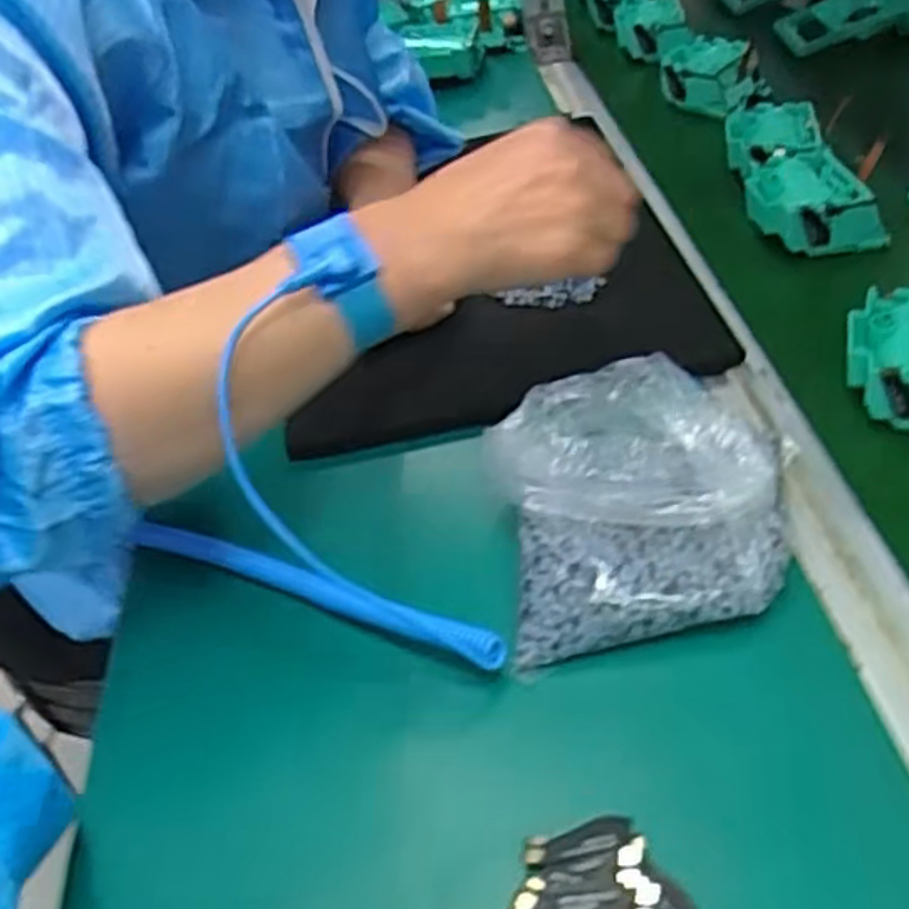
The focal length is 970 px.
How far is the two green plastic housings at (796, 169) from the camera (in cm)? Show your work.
Edge pixels: (768, 101), (825, 257)
True size ≈ 12.0 cm
Size in the image = √((825 - 768)² + (257 - 101)²) = 166 px
Distance from the camera = focal length · true size / size in the image = 970 · 12.0 / 166 = 70.1 cm
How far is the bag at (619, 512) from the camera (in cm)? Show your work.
Edge pixels: (517, 530), (779, 465)
True size ≈ 12.1 cm
Size in the image = √((779 - 517)² + (530 - 465)²) = 270 px
Distance from the camera = focal length · true size / size in the image = 970 · 12.1 / 270 = 43.5 cm
